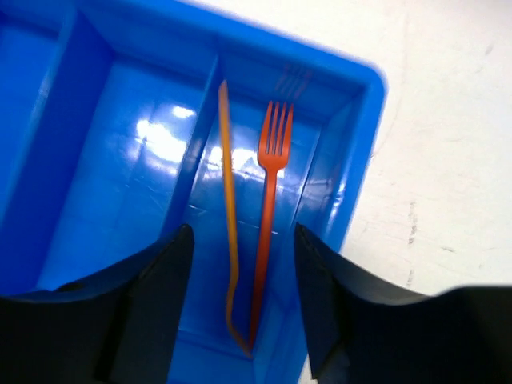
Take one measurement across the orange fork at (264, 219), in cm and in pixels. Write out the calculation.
True size ≈ 16.5 cm
Opposite edges: (249, 336), (279, 108)
Apparent size = √((279 - 249)² + (336 - 108)²) = 230 px
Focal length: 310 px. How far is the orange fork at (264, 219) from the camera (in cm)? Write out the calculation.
Depth = focal length · true size / apparent size = 310 · 16.5 / 230 = 22.2 cm
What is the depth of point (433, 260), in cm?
24.4
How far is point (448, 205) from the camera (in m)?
0.246
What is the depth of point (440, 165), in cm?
24.6
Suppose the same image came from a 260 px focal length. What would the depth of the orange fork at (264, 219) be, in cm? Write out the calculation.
Depth = focal length · true size / apparent size = 260 · 16.5 / 230 = 18.7 cm
